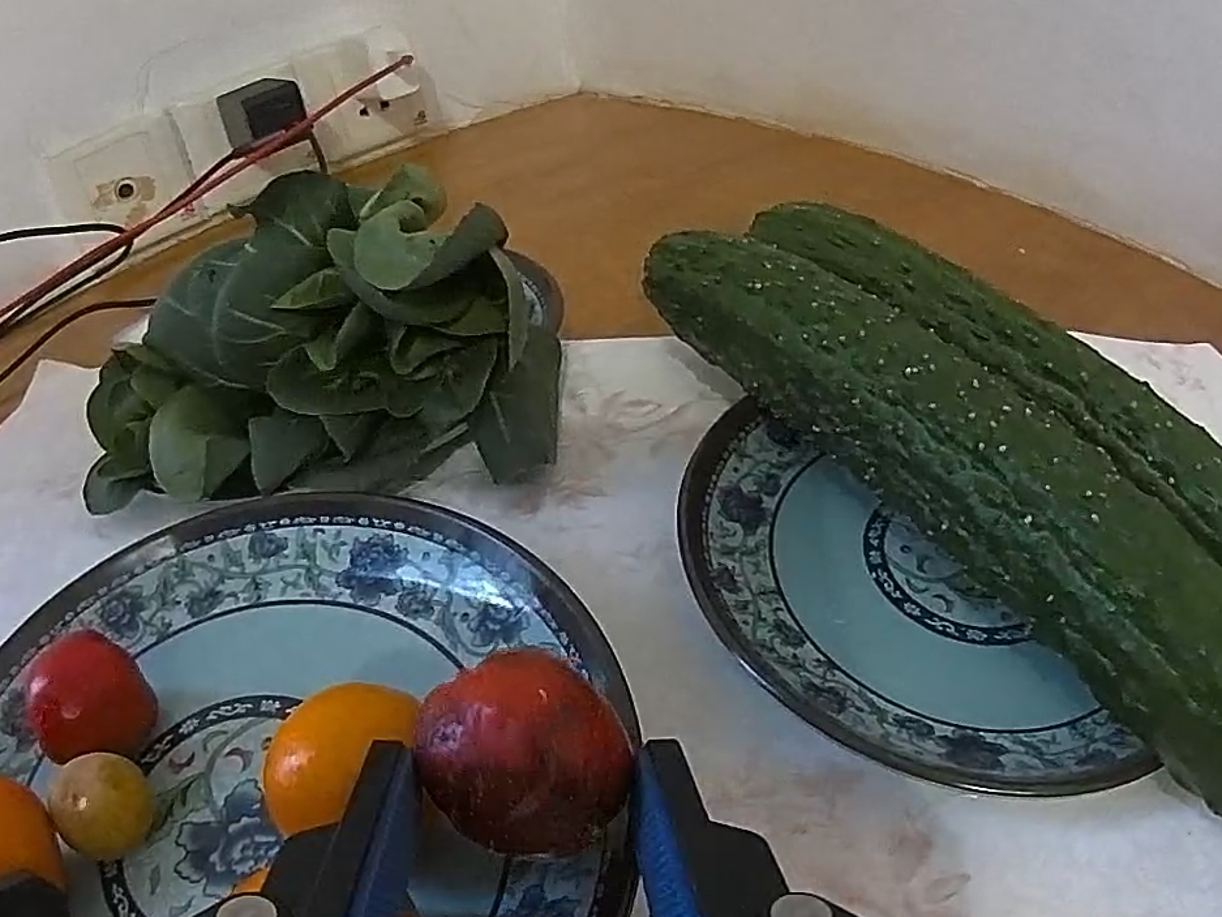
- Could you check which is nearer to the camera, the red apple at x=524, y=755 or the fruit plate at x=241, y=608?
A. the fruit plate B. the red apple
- B
